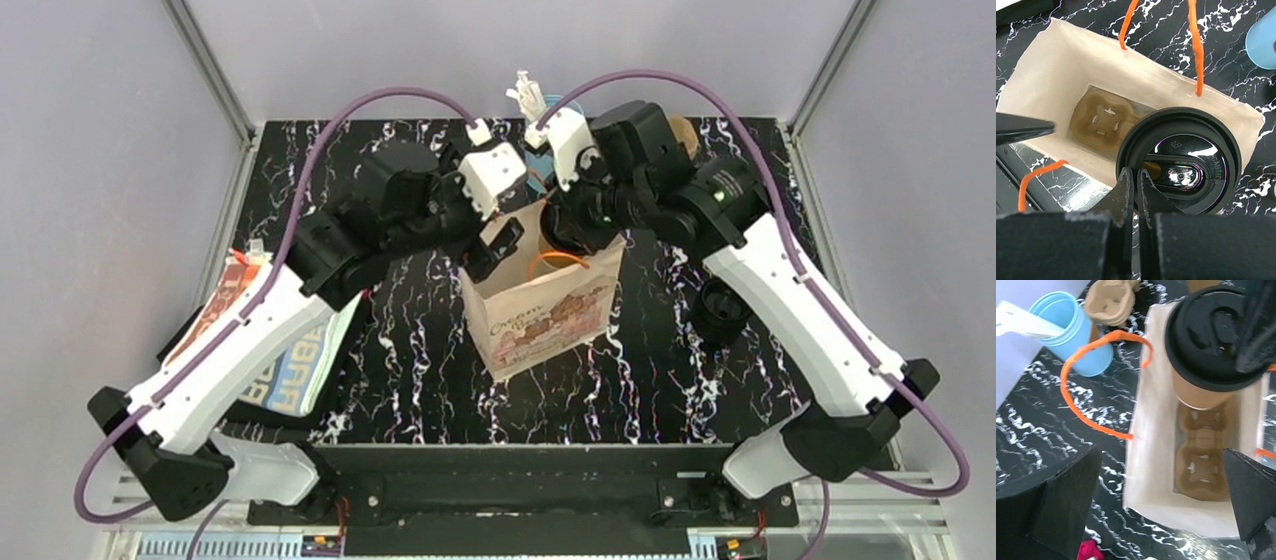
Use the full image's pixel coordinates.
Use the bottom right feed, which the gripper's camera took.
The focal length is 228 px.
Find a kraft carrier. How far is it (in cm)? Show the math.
Pixel: (1111, 300)
Opposite edges: (1086, 295), (1133, 304)
Span in pixels = √((1133 − 1086)² + (304 − 295)²) = 48 px
Actual span ≈ 11.5 cm
Depth = focal length × actual span / span in pixels = 228 × 11.5 / 48 = 54.6 cm
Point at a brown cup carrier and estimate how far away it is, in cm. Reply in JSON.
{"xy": [1201, 461], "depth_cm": 45.2}
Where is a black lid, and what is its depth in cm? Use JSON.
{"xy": [1210, 338], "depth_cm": 16.2}
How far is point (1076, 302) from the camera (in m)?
0.415
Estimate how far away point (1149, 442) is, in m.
0.274
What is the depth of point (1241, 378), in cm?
16.3
